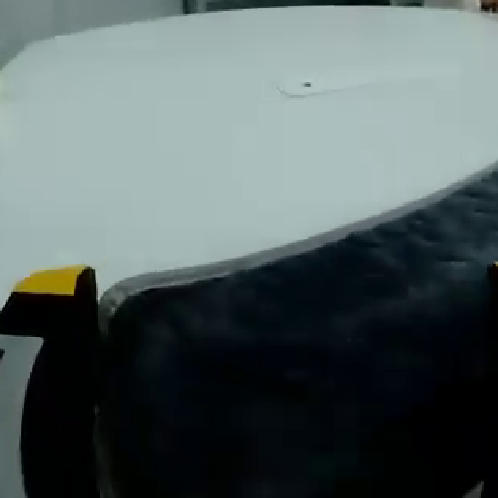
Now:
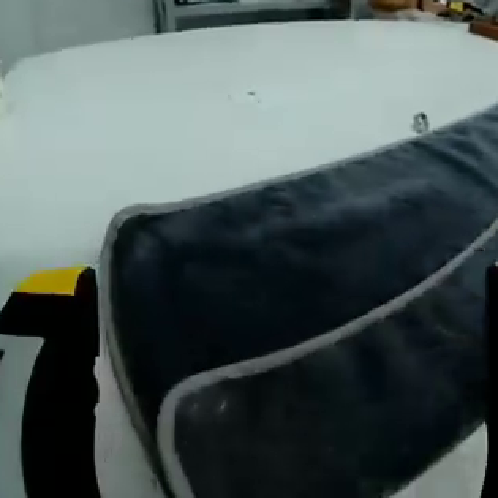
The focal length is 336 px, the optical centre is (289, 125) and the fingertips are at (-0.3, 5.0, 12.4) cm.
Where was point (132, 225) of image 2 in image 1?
[135, 307]
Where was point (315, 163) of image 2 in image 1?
[408, 192]
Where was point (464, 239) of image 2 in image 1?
out of view
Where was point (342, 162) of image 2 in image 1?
[444, 192]
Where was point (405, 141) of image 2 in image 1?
out of view
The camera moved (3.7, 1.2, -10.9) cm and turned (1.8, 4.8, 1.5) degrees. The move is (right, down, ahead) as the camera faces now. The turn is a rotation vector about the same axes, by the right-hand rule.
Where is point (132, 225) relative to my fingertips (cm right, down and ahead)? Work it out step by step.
Same point in image 1: (135, 307)
Lens distortion: too large to triangulate
Estimated depth ≈ 21.3 cm
Right of the camera ≈ -11.2 cm
Down from the camera ≈ 7.1 cm
From the fingertips = (right, down, depth) - fingertips = (-11.2, 7.1, 21.3) - (-0.3, 5.0, 12.4) = (-10.9, 2.1, 8.9) cm
Between the fingers? no
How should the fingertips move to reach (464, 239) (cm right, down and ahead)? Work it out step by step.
Same point in image 1: out of view, so can't triangulate
Estimated depth ≈ 21.7 cm
Right of the camera ≈ 13.0 cm
Down from the camera ≈ 8.5 cm
From the fingertips = (right, down, depth) - fingertips = (13.0, 8.5, 21.7) - (-0.3, 5.0, 12.4) = (13.3, 3.5, 9.3) cm
Between the fingers? no
